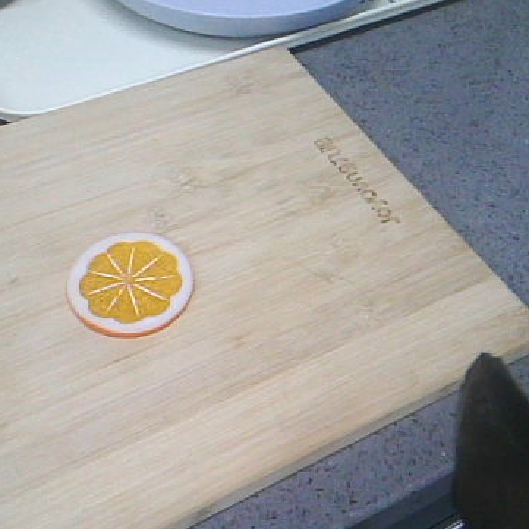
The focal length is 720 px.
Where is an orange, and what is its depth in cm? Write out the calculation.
Location: (129, 285)
Edges: (68, 285), (192, 285)
Span in pixels = 192 - 68 = 124 px
Actual span: about 5.7 cm
Distance = focal length * actual span / span in pixels = 720 * 5.7 / 124 = 33.1 cm
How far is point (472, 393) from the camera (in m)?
0.10
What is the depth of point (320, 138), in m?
0.40
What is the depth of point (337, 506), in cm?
28.4
